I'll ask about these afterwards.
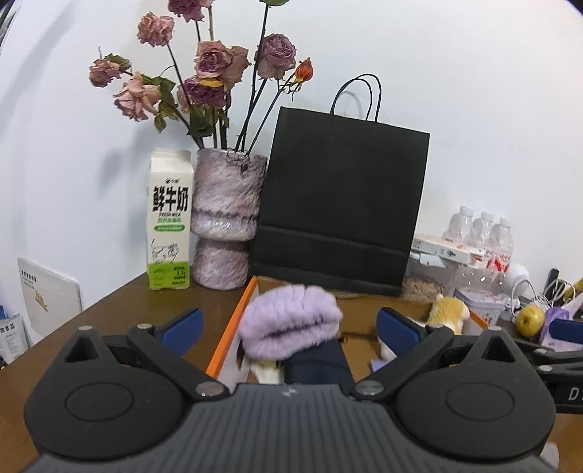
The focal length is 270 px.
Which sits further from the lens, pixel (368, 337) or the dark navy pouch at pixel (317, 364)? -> Pixel (368, 337).
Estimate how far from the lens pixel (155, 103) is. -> 0.331 m.
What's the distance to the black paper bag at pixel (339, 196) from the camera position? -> 0.420 m.
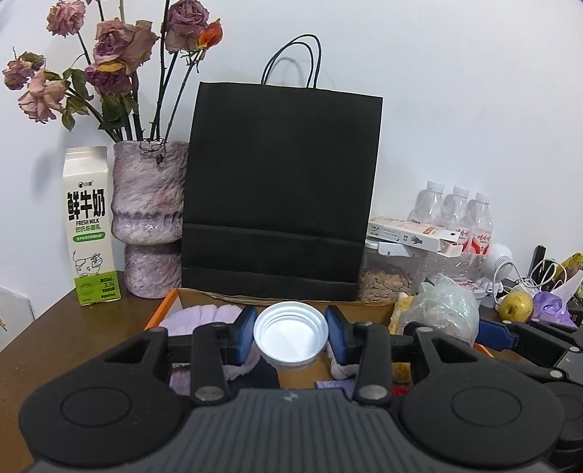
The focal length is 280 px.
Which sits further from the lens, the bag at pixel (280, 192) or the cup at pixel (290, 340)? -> The bag.
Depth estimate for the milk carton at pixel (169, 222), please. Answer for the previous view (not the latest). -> 0.404 m.
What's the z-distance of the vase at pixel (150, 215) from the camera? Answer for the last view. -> 0.348 m.
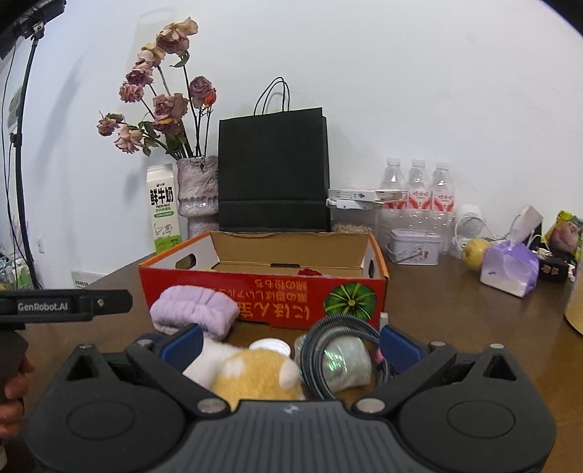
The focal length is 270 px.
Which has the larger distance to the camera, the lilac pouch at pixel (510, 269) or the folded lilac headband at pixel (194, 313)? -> The lilac pouch.
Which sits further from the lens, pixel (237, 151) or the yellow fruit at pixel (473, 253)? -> Pixel (237, 151).
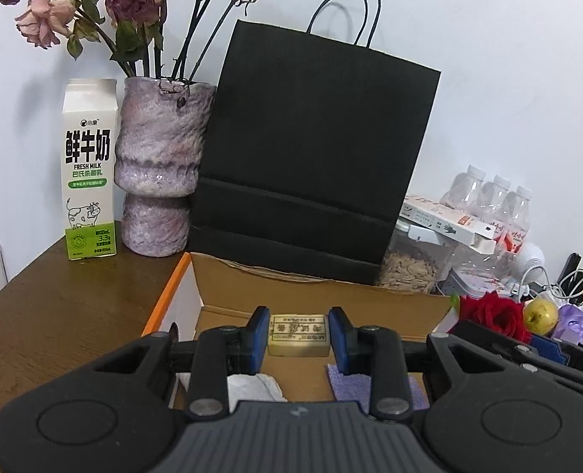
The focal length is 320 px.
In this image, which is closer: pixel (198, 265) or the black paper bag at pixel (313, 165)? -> Pixel (198, 265).
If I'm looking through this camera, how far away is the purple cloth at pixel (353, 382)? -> 0.284 m.
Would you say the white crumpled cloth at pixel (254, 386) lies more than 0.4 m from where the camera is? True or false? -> False.
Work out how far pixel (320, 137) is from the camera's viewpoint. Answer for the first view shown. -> 0.407 m.
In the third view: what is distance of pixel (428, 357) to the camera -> 0.076 m.
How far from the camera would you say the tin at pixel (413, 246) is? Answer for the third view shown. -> 0.516 m.
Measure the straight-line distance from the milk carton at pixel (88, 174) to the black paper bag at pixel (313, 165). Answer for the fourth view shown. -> 0.279 m.
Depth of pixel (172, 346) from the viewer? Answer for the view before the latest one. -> 0.095 m.
